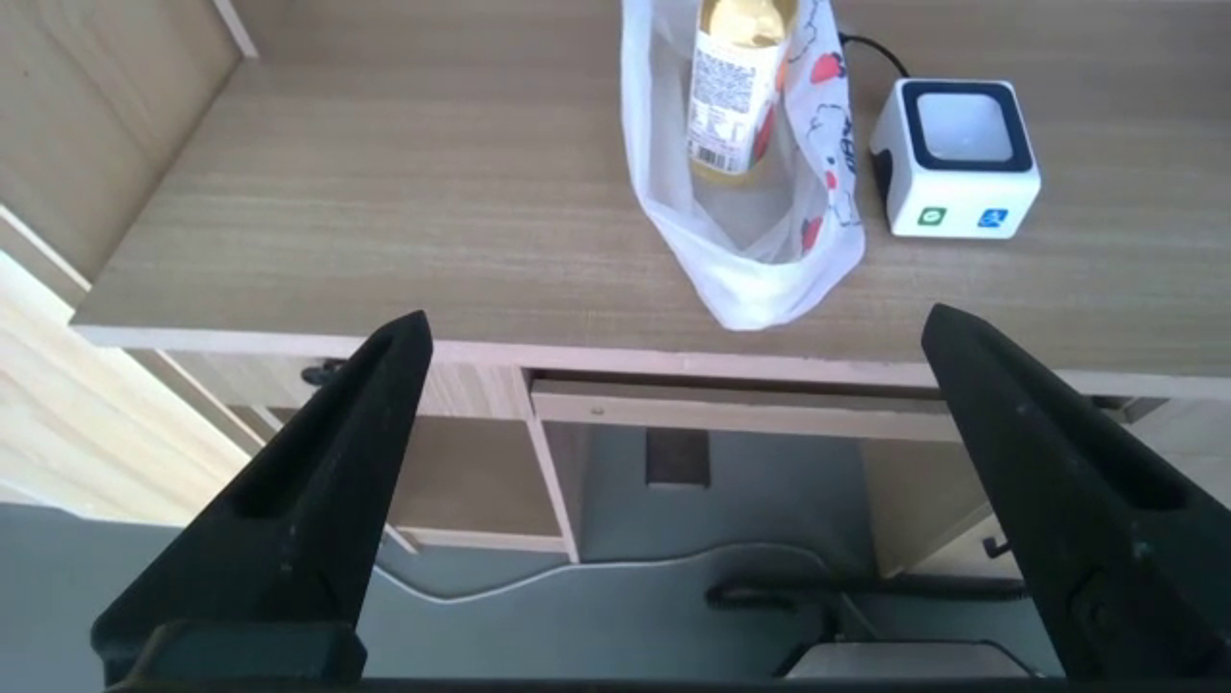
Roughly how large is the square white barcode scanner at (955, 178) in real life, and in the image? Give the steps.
Physical size ≈ 12.6 cm
Edge pixels: (955, 81), (955, 237)
Size in pixels = 237 − 81 = 156 px
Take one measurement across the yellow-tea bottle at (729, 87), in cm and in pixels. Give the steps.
Physical size ≈ 6.6 cm
Edge pixels: (692, 83), (780, 94)
Size in pixels = √((780 − 692)² + (94 − 83)²) = 89 px
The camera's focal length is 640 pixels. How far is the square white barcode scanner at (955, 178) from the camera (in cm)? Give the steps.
Distance = focal length × physical size / size in pixels = 640 × 12.6 / 156 = 51.7 cm
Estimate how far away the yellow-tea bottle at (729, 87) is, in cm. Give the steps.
Distance = focal length × physical size / size in pixels = 640 × 6.6 / 89 = 47.5 cm
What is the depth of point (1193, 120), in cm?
59.5
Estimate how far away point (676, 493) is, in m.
1.164
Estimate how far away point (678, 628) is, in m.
1.045
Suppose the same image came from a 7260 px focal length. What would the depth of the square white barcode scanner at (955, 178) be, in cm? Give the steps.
Distance = focal length × physical size / size in pixels = 7260 × 12.6 / 156 = 586.4 cm
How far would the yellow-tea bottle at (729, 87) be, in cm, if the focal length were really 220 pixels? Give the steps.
Distance = focal length × physical size / size in pixels = 220 × 6.6 / 89 = 16.3 cm
